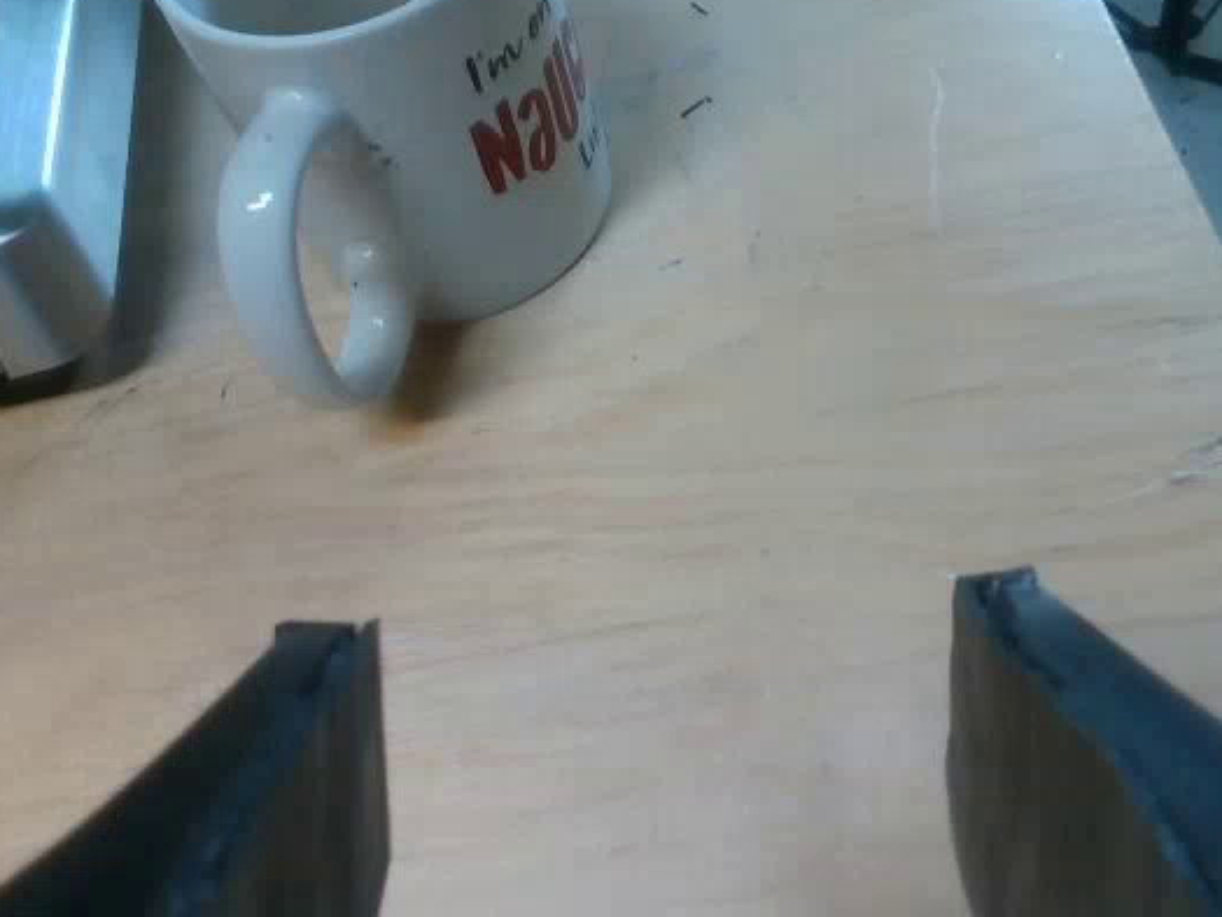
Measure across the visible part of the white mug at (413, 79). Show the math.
Physical size ≈ 7.9 cm
Edges: (231, 126), (577, 37)
Size in the image = √((577 - 231)² + (126 - 37)²) = 357 px
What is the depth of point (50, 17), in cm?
36.1
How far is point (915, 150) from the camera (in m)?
0.36
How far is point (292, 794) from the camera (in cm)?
9.6
